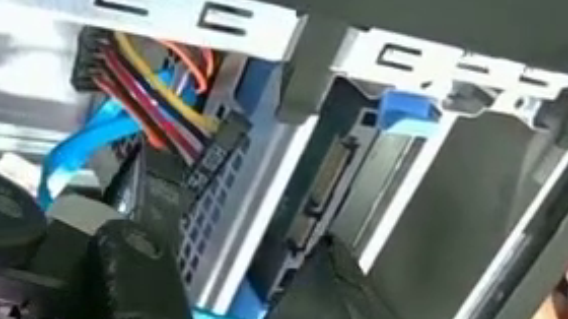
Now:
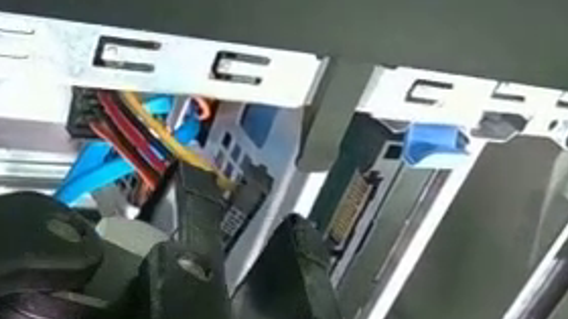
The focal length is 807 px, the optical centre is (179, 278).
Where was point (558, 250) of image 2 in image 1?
[525, 226]
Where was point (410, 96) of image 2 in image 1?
[381, 59]
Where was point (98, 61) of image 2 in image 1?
[99, 2]
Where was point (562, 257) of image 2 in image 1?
[529, 232]
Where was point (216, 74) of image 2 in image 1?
[204, 22]
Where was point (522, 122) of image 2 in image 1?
[490, 99]
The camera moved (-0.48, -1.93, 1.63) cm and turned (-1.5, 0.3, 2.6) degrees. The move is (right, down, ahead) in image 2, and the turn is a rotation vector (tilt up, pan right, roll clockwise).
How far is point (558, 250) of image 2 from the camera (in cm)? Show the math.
In image 1: (525, 226)
Lens distortion: small
With the camera's turn undone = (525, 226) rotated by (1.5, -0.3, -2.6) degrees = (518, 189)
Parallax in y = 189 - 250 = -61 px
Pixels from centre = 189 - 278 = -89 px
Depth = (focal length × move down - pixels from centre × move ahead) / parallax = (807 × (-1.93) - (-89) × 1.63) / (-61) = (-1557.51 - (-145.07)) / (-61) = -1412.44 / (-61) = 23.2 cm
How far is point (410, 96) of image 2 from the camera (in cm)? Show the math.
In image 1: (381, 59)
Lens distortion: small
With the camera's turn undone = (381, 59) rotated by (1.5, -0.3, -2.6) degrees = (367, 28)
Parallax in y = 28 - 96 = -68 px
Pixels from centre = 28 - 278 = -250 px
Depth = (focal length × move down - pixels from centre × move ahead) / parallax = (807 × (-1.93) - (-250) × 1.63) / (-68) = (-1557.51 - (-407.5)) / (-68) = -1150.01 / (-68) = 16.9 cm
